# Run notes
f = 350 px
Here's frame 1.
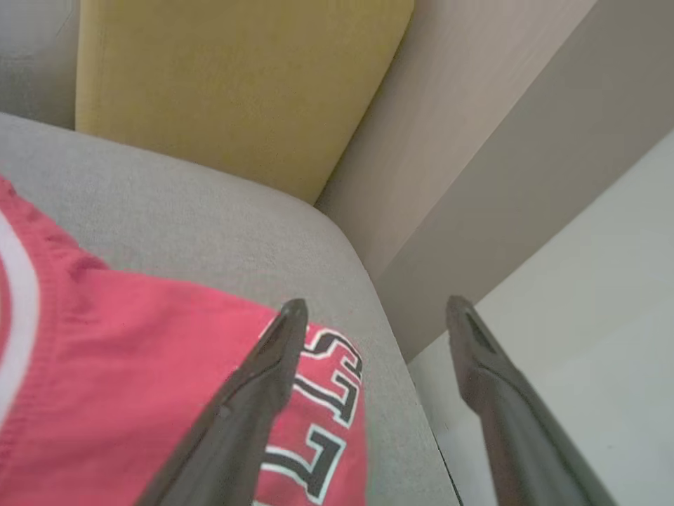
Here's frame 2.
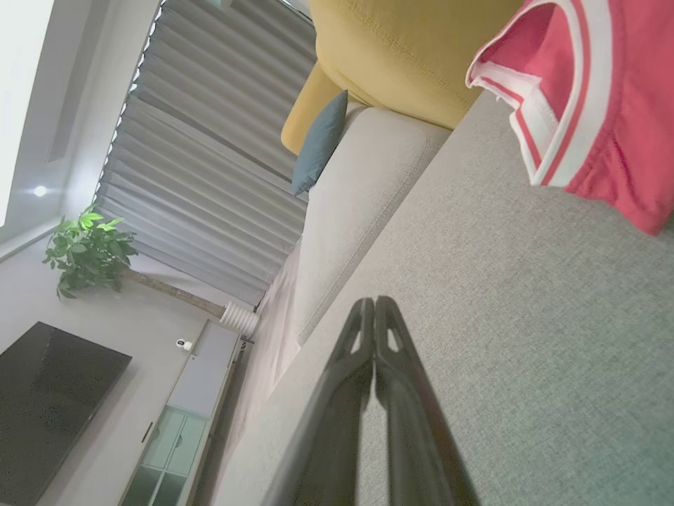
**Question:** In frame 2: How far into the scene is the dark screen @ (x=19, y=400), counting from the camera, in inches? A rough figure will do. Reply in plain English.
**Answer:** Roughly 89 inches from the viewpoint.

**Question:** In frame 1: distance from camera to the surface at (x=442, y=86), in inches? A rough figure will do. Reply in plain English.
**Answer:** Approximately 15 inches.

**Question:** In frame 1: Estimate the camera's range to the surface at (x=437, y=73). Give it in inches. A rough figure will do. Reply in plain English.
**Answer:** 15 inches from the camera.

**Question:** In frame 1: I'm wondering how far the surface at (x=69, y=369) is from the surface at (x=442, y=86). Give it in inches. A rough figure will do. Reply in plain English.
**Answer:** About 16 inches.

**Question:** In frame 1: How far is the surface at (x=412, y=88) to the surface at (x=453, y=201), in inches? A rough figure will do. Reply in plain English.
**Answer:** Estimated: 6 inches.

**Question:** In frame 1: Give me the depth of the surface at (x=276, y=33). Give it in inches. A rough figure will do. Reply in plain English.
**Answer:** That's 14 inches.

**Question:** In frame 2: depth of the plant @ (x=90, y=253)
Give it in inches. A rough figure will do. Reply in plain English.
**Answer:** The depth is 130 inches.

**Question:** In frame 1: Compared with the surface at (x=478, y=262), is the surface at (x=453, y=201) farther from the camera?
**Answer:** no

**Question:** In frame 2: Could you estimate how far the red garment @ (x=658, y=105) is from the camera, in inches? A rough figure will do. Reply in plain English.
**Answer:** 5 inches or so.

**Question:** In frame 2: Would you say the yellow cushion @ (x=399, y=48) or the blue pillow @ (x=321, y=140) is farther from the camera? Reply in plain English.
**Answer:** The more distant is the blue pillow.

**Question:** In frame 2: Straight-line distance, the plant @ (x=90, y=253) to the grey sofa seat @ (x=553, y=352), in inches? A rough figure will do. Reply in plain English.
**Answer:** Around 154 inches.

